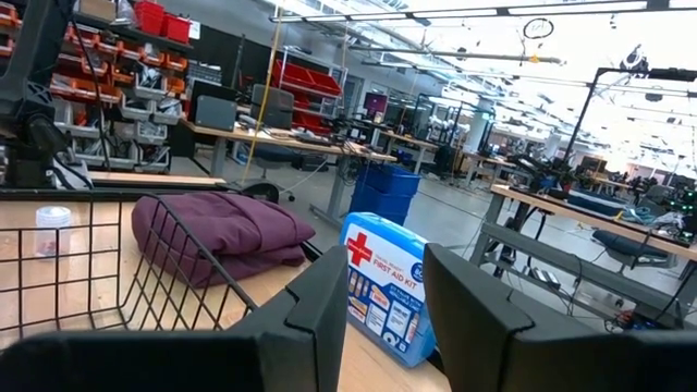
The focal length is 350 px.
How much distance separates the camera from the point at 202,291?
436 millimetres

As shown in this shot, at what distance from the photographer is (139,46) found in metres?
1.893

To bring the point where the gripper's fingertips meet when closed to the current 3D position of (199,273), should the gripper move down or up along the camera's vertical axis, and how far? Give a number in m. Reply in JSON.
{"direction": "down", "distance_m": 0.075}

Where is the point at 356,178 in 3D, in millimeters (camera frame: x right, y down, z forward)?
(66, -205, 3533)

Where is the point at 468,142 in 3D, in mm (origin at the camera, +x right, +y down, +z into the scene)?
(1799, -855, 5332)

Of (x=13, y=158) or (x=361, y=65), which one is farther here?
(x=361, y=65)

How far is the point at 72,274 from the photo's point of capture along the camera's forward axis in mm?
404

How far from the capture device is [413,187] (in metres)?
3.471

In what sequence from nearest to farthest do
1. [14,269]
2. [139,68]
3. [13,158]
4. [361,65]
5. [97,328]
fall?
[97,328]
[14,269]
[13,158]
[139,68]
[361,65]

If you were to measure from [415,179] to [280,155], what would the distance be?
1.321m

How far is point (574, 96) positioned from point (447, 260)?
567.8cm

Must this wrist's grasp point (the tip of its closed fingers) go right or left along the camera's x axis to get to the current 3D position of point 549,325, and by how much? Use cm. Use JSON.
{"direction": "right", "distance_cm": 2.3}

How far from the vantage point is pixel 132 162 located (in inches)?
79.40

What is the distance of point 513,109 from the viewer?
5065 millimetres

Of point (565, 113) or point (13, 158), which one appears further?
point (565, 113)

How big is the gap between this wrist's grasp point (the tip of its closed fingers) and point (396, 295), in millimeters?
304

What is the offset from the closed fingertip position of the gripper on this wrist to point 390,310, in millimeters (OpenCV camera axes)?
(36, 110, 294)

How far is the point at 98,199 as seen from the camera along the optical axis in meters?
0.605

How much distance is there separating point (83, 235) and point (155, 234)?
0.528 feet

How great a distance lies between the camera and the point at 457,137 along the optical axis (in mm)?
5340

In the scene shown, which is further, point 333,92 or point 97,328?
point 333,92

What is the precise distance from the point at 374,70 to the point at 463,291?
5.750 metres

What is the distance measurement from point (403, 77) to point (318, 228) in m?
3.375

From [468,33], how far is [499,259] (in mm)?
3578

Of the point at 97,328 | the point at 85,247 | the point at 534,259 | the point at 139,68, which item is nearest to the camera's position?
the point at 97,328

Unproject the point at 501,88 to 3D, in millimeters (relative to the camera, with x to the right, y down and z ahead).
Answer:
(2188, -1586, 5068)

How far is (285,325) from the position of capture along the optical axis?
0.196ft
